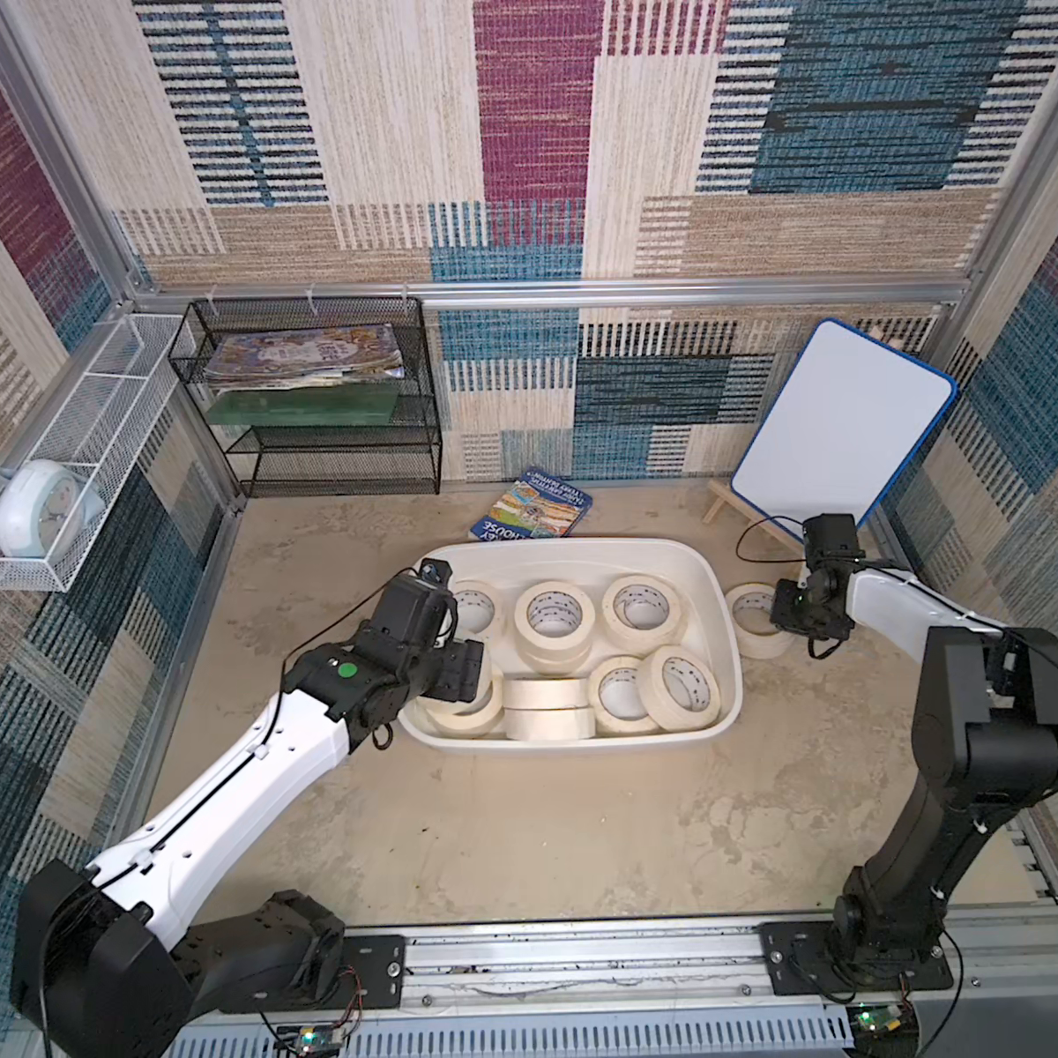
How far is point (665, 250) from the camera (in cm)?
94.2
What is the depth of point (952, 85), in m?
0.79
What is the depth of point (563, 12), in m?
0.72
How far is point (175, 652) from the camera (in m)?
1.07
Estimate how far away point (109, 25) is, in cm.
72.6
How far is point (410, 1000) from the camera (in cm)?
73.3
